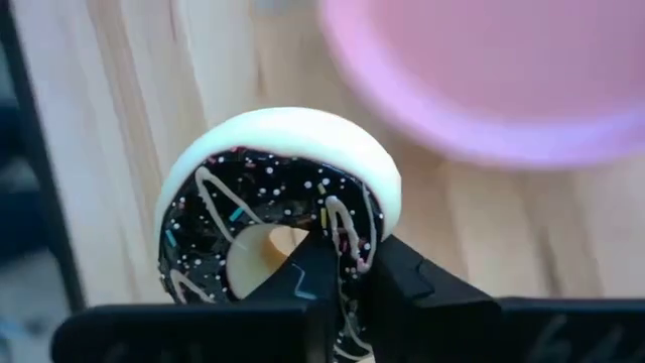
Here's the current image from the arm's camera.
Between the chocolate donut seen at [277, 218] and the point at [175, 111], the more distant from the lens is the point at [175, 111].
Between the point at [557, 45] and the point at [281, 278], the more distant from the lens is the point at [557, 45].
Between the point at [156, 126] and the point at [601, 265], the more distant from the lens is the point at [156, 126].
